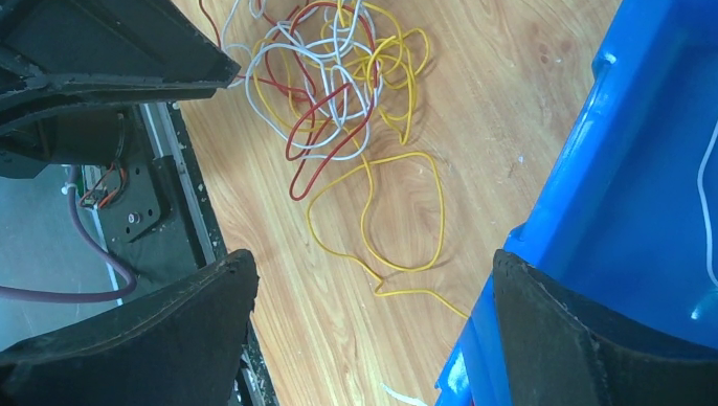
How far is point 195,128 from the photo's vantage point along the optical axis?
379 millimetres

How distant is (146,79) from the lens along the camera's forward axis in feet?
0.664

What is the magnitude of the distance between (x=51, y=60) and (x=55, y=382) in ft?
0.531

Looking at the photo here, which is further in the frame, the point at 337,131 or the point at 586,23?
the point at 337,131

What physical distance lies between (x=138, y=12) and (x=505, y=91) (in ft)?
0.577

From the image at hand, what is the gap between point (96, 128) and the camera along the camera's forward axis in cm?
39.0

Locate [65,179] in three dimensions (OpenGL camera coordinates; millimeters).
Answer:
(-314, 25, -500)

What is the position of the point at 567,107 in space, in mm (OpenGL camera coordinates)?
(103, 47, -215)

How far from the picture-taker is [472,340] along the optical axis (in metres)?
0.175

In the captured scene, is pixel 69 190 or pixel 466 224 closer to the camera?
pixel 466 224

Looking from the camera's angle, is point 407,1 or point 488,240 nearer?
point 488,240

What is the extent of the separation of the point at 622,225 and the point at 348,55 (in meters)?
0.189

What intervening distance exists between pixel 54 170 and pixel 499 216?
0.493 meters

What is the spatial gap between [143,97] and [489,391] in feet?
0.671

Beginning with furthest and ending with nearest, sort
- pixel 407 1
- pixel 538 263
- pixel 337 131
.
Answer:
pixel 337 131
pixel 407 1
pixel 538 263

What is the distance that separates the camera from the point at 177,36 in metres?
0.209

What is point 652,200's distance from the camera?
0.194m

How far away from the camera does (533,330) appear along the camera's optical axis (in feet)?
0.329

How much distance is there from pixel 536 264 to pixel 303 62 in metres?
0.212

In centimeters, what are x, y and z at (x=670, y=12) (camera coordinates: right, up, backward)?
(10.7, 6.5, -14.7)

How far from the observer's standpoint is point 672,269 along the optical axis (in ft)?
0.622

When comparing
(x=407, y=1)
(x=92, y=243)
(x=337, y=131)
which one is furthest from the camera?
(x=92, y=243)

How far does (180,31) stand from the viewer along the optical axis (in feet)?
0.688
